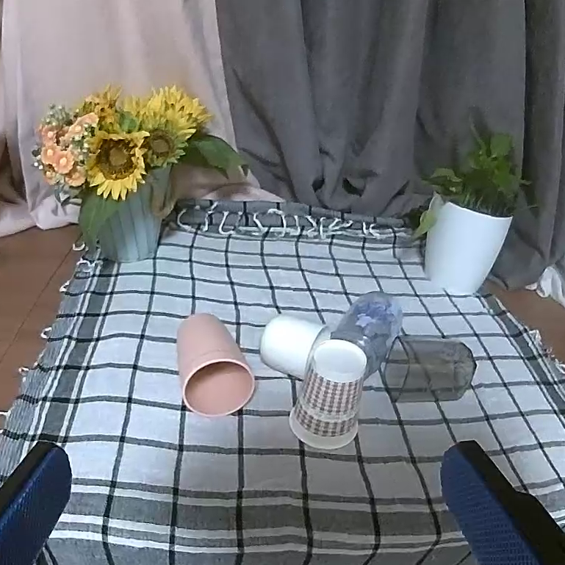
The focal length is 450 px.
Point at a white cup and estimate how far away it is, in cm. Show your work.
Position in the image: (291, 344)
Edges: (275, 370), (300, 315)
Span in the image = √((300 − 275)² + (370 − 315)²) = 60 px
Real span ≈ 6.7 cm
Distance = focal length × real span / span in the image = 450 × 6.7 / 60 = 50.2 cm
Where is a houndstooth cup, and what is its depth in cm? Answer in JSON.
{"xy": [328, 399], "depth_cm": 40.6}
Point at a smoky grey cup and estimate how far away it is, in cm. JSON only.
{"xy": [430, 369], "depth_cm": 46.0}
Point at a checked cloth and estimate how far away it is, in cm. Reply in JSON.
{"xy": [188, 480], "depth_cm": 39.1}
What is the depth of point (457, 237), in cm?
65.1
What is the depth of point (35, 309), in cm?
59.0
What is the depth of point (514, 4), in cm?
51.3
